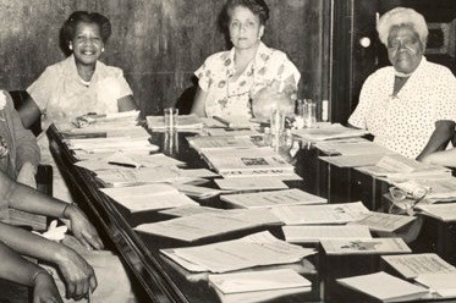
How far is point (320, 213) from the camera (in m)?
2.842
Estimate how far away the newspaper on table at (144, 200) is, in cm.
302.3
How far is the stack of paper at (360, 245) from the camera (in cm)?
252.5
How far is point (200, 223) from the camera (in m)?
2.689
